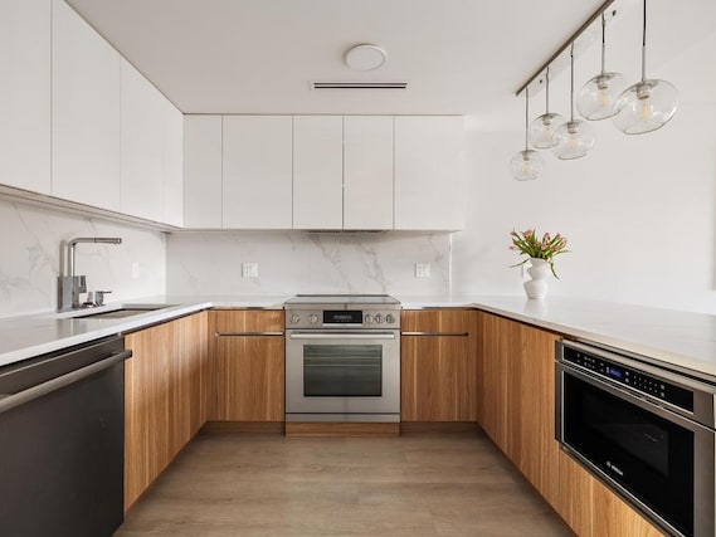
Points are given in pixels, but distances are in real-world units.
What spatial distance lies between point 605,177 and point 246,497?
333cm

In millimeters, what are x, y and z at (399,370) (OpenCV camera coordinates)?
(263, 655, 2648)

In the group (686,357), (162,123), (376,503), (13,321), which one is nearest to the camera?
(686,357)

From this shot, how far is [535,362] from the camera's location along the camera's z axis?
1863 mm

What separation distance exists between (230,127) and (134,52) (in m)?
0.90

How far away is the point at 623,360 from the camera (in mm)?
1278

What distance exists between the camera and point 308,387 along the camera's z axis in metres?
2.62

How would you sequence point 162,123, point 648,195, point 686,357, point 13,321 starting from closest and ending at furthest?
1. point 686,357
2. point 13,321
3. point 162,123
4. point 648,195

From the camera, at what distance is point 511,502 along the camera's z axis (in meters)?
1.94

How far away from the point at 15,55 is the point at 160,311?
3.76 ft

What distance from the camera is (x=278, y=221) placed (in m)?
2.90

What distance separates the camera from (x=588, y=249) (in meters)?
3.28

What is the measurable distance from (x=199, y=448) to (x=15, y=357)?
64.3 inches

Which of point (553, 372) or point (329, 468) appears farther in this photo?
point (329, 468)

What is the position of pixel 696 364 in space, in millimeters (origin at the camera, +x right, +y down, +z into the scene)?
(800, 227, 1007)

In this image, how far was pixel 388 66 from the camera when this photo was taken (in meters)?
2.21

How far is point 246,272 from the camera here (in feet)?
10.5

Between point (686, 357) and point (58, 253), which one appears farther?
point (58, 253)

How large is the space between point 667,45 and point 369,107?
5.25ft

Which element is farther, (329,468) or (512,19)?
(329,468)

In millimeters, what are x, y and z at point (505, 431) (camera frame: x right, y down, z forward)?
(779, 869, 2215)

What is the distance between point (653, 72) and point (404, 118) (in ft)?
4.74

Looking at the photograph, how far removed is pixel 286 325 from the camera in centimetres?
262
